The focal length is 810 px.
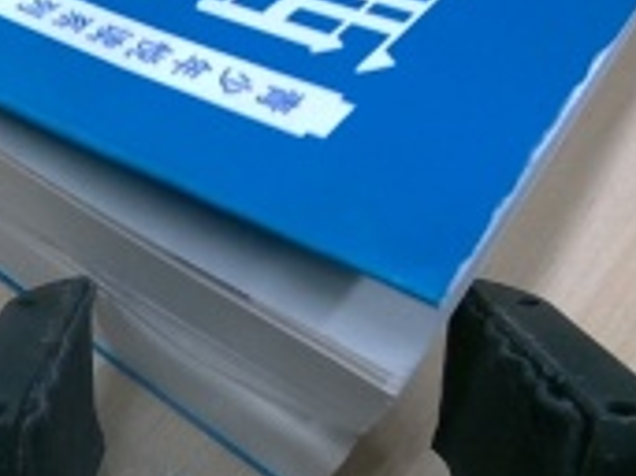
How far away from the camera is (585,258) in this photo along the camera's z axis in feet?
0.492

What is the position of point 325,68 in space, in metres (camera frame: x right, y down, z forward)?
(0.000, -0.019, 0.094)

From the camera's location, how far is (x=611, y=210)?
0.511ft

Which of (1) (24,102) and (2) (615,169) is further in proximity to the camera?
(2) (615,169)

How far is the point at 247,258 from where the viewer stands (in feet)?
0.244

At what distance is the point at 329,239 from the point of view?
0.204ft

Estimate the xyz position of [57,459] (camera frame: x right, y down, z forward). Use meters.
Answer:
(-0.025, 0.022, 0.075)

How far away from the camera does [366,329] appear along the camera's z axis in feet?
0.235

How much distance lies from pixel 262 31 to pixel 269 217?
0.134 ft

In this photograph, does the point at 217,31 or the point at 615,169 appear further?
the point at 615,169

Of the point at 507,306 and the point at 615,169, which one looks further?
the point at 615,169

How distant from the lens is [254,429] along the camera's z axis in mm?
98

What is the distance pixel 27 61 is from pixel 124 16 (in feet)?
0.045

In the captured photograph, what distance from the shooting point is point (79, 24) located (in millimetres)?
96

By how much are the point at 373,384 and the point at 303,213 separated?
0.017m

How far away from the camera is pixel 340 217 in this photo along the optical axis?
64 mm

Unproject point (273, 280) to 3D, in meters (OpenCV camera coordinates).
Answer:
(-0.004, 0.004, 0.073)

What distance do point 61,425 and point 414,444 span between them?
6.7 cm

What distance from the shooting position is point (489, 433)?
0.292 ft

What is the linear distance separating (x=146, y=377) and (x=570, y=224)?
0.081 meters
